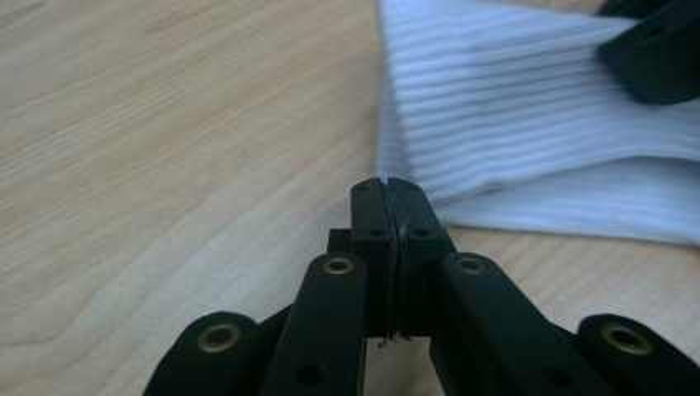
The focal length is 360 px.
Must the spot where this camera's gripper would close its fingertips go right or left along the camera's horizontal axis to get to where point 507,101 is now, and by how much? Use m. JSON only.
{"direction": "right", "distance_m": 0.037}

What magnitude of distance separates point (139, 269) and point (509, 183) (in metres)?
0.121

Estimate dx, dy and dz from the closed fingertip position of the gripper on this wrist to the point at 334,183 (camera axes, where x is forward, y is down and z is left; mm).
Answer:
(9, -12, 15)

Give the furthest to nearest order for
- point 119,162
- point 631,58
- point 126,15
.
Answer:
1. point 126,15
2. point 119,162
3. point 631,58

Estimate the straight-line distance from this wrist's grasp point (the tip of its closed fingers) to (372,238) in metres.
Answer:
0.042

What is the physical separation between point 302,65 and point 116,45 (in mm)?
88

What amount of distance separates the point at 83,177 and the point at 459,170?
13.4 centimetres

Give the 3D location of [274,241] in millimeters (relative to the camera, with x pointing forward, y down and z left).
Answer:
(116, 14, 24)

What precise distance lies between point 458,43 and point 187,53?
115 mm

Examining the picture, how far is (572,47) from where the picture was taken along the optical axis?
100mm

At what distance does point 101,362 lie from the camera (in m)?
0.105

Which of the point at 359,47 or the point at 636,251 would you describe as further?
the point at 359,47

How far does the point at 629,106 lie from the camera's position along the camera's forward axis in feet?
0.358

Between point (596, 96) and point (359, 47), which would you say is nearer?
point (596, 96)

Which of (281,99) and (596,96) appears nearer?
(596,96)

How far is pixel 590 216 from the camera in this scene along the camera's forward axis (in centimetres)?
10.8

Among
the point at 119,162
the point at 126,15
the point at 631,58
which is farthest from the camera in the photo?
the point at 126,15

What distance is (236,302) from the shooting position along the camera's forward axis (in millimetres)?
109

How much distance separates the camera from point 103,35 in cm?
16.3

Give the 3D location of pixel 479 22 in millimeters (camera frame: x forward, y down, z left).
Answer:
(101, -50, -37)

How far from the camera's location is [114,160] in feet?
0.440

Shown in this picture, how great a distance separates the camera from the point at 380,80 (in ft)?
0.457

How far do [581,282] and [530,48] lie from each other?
0.069 meters

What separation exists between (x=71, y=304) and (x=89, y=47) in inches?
4.59

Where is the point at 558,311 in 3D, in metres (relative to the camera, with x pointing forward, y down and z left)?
(0.100, 0.032, -0.059)

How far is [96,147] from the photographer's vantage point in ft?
0.450

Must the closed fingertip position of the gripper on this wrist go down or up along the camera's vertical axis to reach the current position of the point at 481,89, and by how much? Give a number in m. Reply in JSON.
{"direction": "up", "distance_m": 0.039}
